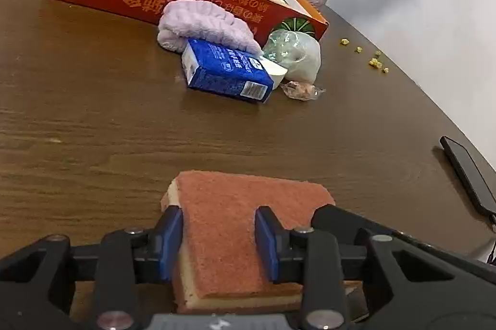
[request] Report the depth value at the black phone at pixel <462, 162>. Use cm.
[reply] 45.5 centimetres
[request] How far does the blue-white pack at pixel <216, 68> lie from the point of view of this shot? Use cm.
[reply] 29.9 centimetres
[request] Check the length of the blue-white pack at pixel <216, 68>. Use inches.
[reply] 3.3 inches
